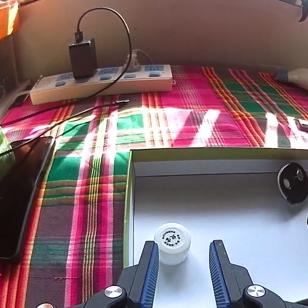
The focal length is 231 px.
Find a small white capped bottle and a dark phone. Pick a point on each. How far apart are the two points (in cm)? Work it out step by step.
Small white capped bottle: pixel (173, 243), depth ≈ 15.8 cm
Dark phone: pixel (8, 196), depth ≈ 18.7 cm
Difference across the image ≈ 17.6 cm
Depth difference = 18.7 - 15.8 = 2.9 cm
Total distance = √(difference across the image² + depth difference²) = √(17.6² + 2.9²) = 17.8 cm
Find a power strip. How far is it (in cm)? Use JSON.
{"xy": [101, 83], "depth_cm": 32.7}
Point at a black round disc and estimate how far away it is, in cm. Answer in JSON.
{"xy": [293, 183], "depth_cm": 20.7}
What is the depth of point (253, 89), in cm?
40.2
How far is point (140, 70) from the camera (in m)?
0.36
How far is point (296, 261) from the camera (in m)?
0.17
